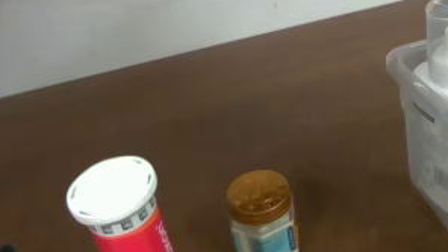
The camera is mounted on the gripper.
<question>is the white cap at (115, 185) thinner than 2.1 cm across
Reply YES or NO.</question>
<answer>NO</answer>
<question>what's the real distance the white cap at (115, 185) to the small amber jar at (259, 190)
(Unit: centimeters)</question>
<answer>12.9</answer>
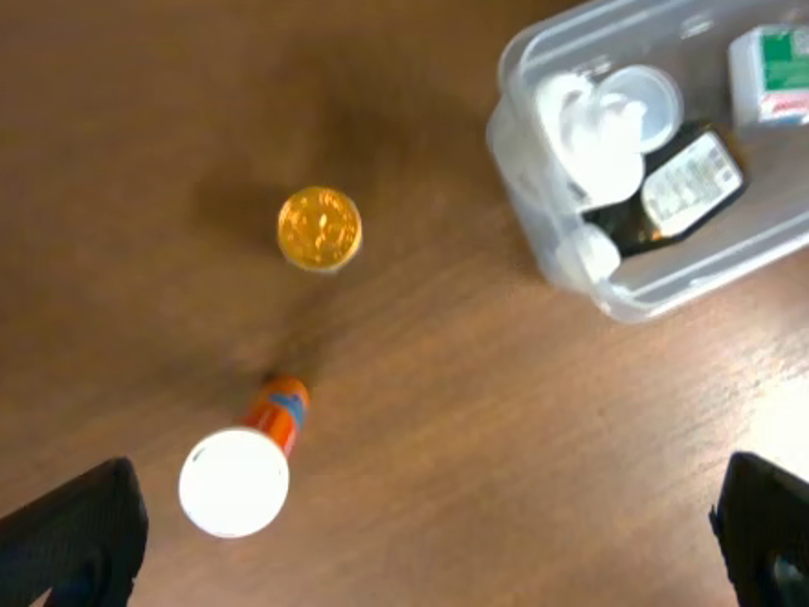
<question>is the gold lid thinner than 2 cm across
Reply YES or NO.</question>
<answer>NO</answer>
